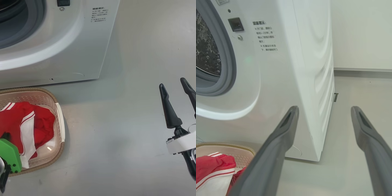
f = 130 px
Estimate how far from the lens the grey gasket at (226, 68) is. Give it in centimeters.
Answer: 32.4
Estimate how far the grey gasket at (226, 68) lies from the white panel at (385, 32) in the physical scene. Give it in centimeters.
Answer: 75.4
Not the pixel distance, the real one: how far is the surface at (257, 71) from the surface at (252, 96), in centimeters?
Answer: 8.6
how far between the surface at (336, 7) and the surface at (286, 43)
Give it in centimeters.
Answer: 64.0
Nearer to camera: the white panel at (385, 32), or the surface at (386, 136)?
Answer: surface at (386, 136)
